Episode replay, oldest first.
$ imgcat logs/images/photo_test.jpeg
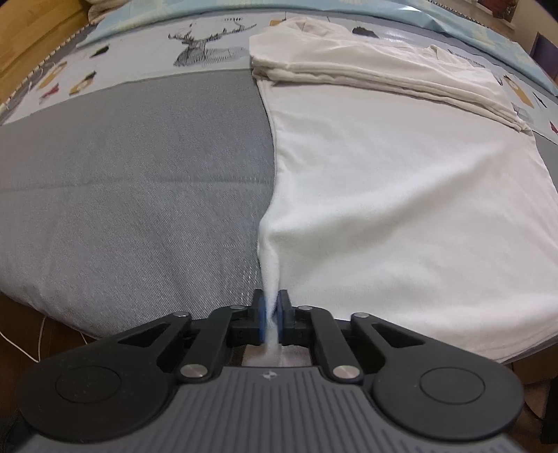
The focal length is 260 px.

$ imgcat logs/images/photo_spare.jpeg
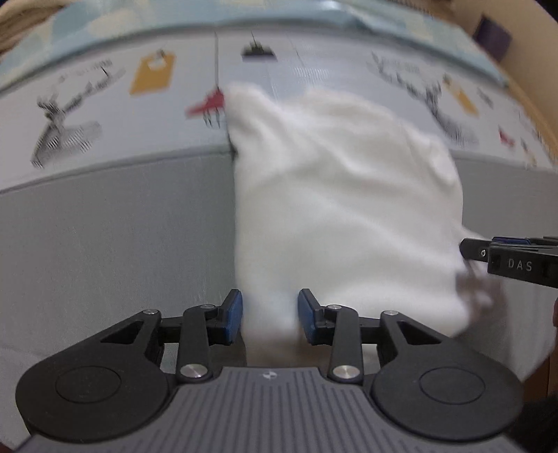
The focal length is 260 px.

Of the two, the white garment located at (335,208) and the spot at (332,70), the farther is the spot at (332,70).
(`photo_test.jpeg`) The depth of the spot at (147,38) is 41.1 centimetres.
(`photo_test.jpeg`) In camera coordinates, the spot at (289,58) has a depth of 28.0 centimetres.
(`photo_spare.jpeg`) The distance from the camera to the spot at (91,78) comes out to 29.5 centimetres.
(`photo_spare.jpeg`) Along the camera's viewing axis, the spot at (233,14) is 40.1 centimetres out.
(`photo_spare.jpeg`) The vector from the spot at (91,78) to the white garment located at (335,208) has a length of 43.8 centimetres.
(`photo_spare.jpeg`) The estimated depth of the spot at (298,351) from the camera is 14.5 centimetres.
